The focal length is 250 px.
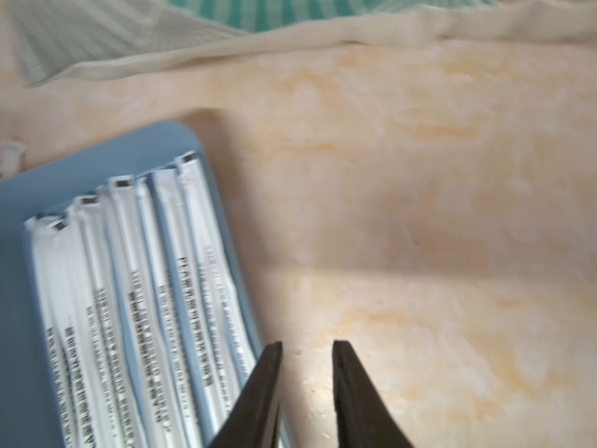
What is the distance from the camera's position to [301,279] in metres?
0.20

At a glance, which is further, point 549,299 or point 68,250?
point 68,250

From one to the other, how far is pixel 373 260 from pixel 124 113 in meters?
0.25

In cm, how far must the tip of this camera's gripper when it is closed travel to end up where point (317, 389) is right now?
11.9

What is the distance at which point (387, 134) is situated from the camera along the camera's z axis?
0.21 meters

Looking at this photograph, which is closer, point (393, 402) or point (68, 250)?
point (393, 402)

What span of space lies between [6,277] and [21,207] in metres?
0.05

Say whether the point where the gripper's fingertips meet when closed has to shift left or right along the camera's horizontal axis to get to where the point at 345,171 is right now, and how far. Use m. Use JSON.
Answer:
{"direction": "right", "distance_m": 0.037}

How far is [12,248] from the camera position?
205mm

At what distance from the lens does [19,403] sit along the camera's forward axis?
0.588 feet

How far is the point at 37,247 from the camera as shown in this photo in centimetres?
21.6

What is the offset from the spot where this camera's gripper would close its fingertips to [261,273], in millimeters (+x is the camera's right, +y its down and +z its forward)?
(-32, -13, 107)

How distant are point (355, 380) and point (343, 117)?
0.19 metres

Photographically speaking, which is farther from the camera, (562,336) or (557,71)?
(557,71)

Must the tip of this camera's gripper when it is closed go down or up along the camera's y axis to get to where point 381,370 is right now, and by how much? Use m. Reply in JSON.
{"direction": "down", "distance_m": 0.055}

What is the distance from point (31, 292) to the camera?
209 millimetres

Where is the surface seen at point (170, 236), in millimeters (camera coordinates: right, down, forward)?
(-105, 9, 208)

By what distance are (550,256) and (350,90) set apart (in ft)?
0.67

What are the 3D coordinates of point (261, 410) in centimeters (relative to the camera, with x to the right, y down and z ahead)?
(-1.0, 4.6, 6.7)

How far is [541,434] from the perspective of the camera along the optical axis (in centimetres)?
18.0

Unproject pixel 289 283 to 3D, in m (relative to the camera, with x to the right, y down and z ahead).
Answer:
(-0.007, 0.044, 0.201)

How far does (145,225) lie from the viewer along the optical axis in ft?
0.69

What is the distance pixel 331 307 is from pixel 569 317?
0.18 m

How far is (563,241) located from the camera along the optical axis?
193 mm

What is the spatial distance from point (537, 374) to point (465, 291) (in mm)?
74
